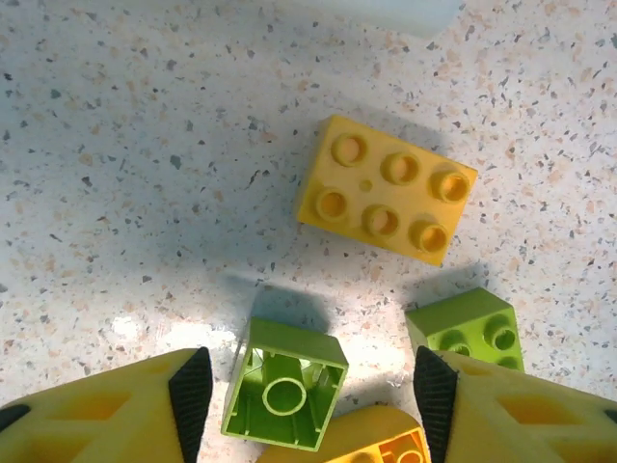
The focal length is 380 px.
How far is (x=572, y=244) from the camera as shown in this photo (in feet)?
0.469

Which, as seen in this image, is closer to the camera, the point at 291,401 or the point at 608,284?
the point at 291,401

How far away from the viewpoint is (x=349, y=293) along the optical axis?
0.134 m

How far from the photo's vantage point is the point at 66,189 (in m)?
0.115

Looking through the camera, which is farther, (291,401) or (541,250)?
(541,250)

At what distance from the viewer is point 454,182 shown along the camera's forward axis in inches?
4.41

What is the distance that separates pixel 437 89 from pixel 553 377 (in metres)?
0.126

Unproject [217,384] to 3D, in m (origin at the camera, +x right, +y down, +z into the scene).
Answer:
(-0.033, 0.055, 0.134)

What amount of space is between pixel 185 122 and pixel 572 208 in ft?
0.466

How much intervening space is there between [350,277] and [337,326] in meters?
0.019

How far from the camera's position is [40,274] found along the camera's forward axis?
0.119m

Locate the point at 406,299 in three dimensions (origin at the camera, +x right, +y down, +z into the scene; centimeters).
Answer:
(3.6, 2.5, 13.8)

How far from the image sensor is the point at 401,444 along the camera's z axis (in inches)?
5.04

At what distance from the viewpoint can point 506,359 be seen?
126mm

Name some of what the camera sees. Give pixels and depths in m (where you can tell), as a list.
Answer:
- tabletop [146, 174]: 0.118 m
- upturned lime brick [286, 395]: 0.122 m
- white container [376, 11]
- orange-yellow brick [359, 442]: 0.128 m
- yellow brick [387, 188]: 0.109 m

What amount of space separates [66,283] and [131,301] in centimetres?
2.1

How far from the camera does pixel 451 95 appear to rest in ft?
0.412
